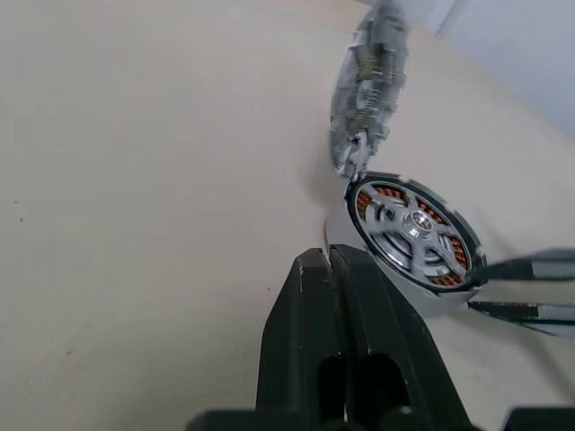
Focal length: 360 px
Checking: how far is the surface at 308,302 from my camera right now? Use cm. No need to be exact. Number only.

7

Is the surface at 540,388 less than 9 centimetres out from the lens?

no

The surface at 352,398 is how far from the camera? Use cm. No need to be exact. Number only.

6

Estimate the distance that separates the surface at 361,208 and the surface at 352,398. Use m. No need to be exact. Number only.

0.13

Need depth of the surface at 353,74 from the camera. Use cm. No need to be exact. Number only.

15

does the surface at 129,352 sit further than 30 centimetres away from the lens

no

